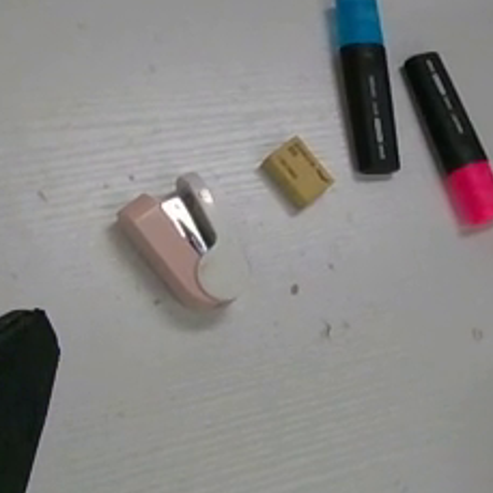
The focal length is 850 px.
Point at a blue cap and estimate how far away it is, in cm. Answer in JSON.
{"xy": [358, 9], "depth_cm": 47.5}
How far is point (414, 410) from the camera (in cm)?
44.0
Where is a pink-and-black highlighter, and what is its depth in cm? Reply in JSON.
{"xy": [472, 186], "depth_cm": 47.6}
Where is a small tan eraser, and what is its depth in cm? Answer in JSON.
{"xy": [291, 164], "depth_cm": 43.7}
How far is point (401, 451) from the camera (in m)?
0.431
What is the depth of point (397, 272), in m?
0.457
